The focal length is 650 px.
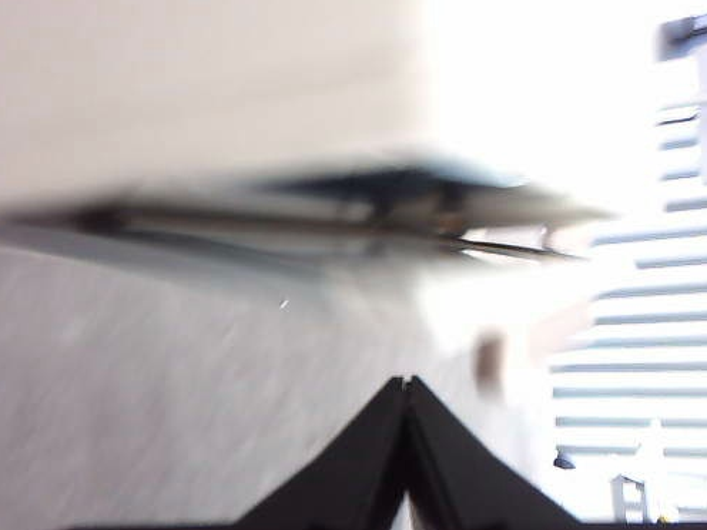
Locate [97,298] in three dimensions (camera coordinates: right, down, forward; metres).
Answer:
(-0.107, 0.014, 0.284)

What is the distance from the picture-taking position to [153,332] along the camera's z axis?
12.13 inches

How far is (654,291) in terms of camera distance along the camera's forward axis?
936 mm

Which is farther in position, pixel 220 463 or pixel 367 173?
pixel 220 463

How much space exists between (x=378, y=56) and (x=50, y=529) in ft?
0.768

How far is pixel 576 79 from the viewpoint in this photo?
0.178 metres

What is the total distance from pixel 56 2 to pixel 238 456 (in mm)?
262

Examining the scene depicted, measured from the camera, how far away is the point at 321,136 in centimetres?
12.5

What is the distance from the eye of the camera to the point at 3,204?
0.655ft

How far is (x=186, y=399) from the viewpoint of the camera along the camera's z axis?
0.323m

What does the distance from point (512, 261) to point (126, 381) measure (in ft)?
0.587

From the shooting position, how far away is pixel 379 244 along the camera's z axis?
8.38 inches

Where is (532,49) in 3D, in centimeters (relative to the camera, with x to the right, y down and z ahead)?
(4.2, -5.0, 14.9)

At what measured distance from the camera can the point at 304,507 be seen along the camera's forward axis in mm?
83

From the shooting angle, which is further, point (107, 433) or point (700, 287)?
point (700, 287)

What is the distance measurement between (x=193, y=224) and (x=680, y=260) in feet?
2.868

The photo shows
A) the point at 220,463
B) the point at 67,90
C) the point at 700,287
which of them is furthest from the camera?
the point at 700,287

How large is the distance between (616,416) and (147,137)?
3.116 ft

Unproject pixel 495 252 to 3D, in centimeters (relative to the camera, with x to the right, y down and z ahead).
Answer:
(4.7, -0.4, 21.3)

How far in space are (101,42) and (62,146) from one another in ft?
0.092

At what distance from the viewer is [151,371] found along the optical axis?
306 millimetres

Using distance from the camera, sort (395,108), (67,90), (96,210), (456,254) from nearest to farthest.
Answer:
1. (395,108)
2. (67,90)
3. (456,254)
4. (96,210)

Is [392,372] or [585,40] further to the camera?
[392,372]
